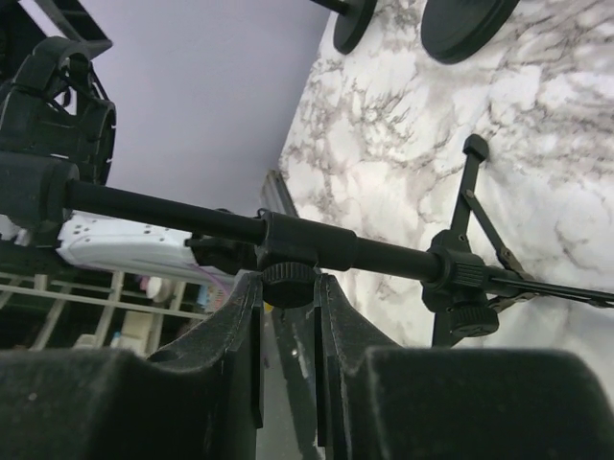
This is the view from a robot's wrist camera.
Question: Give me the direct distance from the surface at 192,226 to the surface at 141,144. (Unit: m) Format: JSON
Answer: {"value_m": 0.714}

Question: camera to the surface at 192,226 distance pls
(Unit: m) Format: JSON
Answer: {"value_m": 0.153}

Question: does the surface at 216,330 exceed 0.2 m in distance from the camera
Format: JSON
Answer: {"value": false}

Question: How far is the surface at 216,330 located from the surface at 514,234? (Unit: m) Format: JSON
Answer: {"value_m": 0.203}

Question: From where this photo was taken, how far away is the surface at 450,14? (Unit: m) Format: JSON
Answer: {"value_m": 0.311}

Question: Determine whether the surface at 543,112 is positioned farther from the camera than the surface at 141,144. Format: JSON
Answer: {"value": false}

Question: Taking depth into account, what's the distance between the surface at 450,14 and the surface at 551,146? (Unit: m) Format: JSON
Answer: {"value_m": 0.164}

